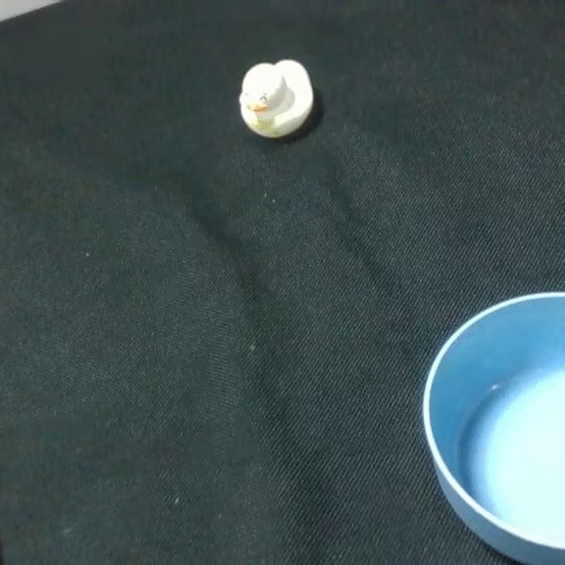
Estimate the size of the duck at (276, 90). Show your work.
Physical size ~ 4.3 cm
Edge pixels: (276, 63), (276, 137)
Size in pixels = 137 - 63 = 74 px
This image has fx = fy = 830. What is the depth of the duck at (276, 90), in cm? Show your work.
Depth = focal length * physical size / size in pixels = 830 * 4.3 / 74 = 48.2 cm
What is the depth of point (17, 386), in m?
0.457
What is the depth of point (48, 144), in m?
0.559
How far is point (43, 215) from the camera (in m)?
0.523
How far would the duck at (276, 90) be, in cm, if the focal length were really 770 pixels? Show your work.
Depth = focal length * physical size / size in pixels = 770 * 4.3 / 74 = 44.7 cm
